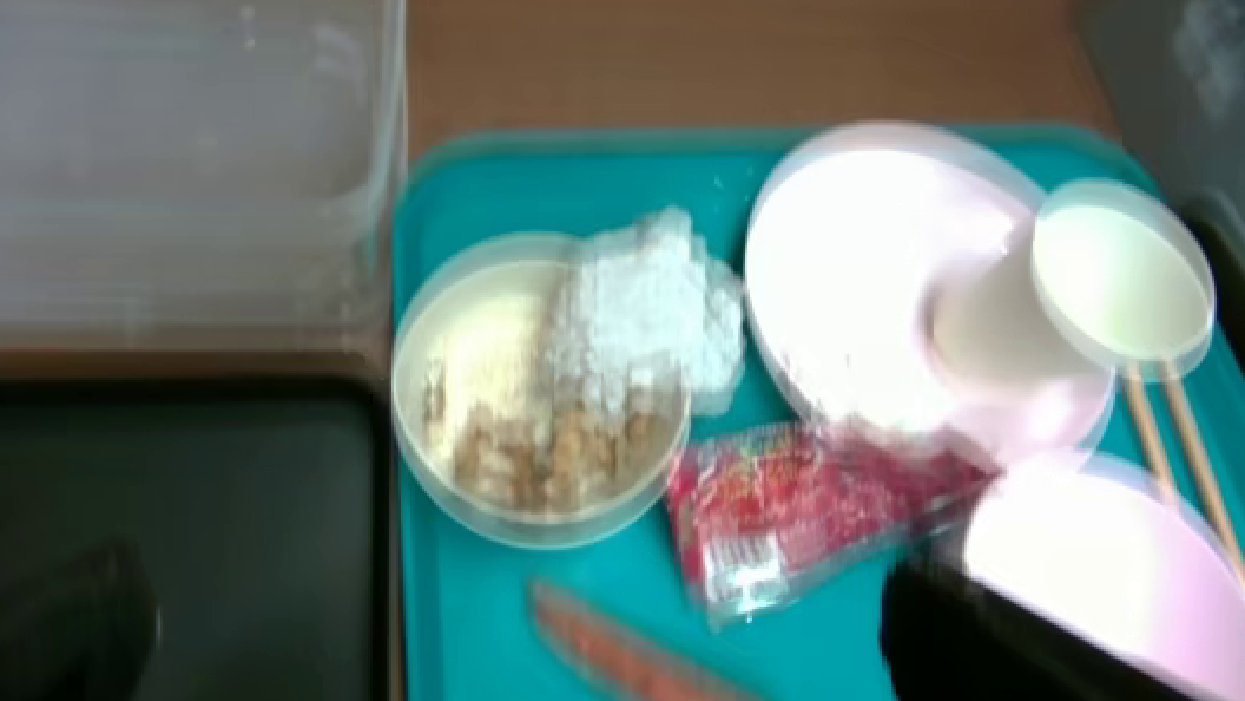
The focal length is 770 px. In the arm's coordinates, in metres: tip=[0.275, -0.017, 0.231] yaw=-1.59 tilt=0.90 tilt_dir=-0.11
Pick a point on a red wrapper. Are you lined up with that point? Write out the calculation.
Red wrapper: pixel (793, 496)
Going straight down, the gripper lands at: (455, 642)
Offset right in the image ≈ 0.137 m
Offset up in the image ≈ 0.057 m
Image right, in the arm's axes = (cos(yaw), sin(yaw)) = (cos(-1.59), sin(-1.59)) = (-0.019, -1.000)
Image up, in the arm's axes = (-sin(yaw), cos(yaw)) = (1.000, -0.019)
Move = offset right · image right + offset up · image up = 0.137 · (-0.019, -1.000) + 0.057 · (1.000, -0.019) = (0.054, -0.138) m
New position = tip + move = (0.275, -0.017) + (0.054, -0.138) = (0.329, -0.155) m
Length of the move = √(0.054² + (-0.138)²) = 0.148 m
Lined up (within 0.02 m)? 0.148 ≥ 0.02, so no
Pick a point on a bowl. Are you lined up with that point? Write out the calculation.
Bowl: pixel (489, 293)
Going straight down, the gripper lands at: (455, 642)
Offset right in the image ≈ 0.008 m
Offset up in the image ≈ 0.144 m
Image right, in the arm's axes = (cos(yaw), sin(yaw)) = (cos(-1.59), sin(-1.59)) = (-0.019, -1.000)
Image up, in the arm's axes = (-sin(yaw), cos(yaw)) = (1.000, -0.019)
Move = offset right · image right + offset up · image up = 0.008 · (-0.019, -1.000) + 0.144 · (1.000, -0.019) = (0.144, -0.011) m
New position = tip + move = (0.275, -0.017) + (0.144, -0.011) = (0.419, -0.028) m
Length of the move = √(0.144² + (-0.011)²) = 0.144 m
Lined up (within 0.02 m)? 0.144 ≥ 0.02, so no
